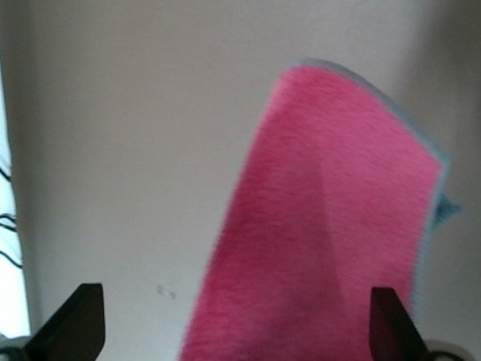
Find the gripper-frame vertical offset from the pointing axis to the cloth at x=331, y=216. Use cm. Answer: 2.4 cm up
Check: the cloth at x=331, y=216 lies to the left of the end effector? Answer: No
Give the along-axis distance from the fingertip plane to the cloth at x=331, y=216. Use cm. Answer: Approximately 1.9 cm
